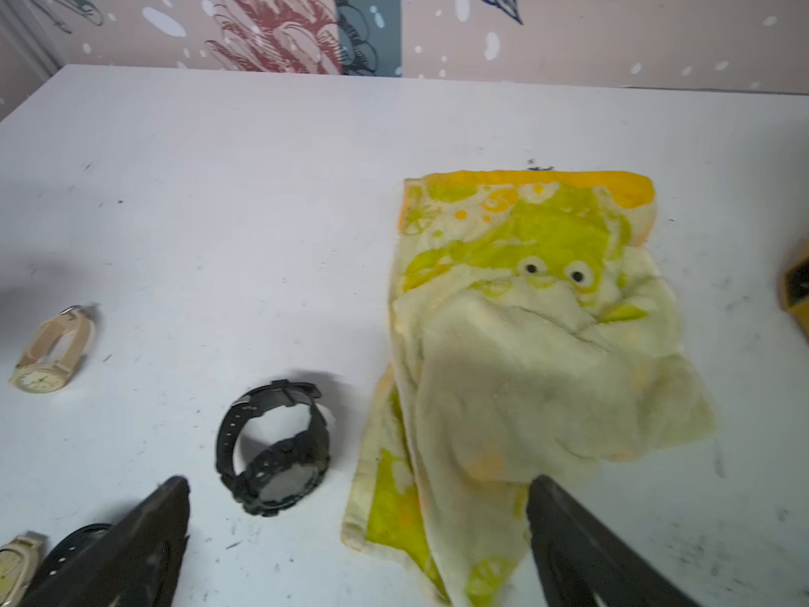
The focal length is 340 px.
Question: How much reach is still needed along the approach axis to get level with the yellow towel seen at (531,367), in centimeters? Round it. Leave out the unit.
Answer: 13

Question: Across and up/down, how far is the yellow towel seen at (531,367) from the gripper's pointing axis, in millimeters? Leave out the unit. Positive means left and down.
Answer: (-118, 56)

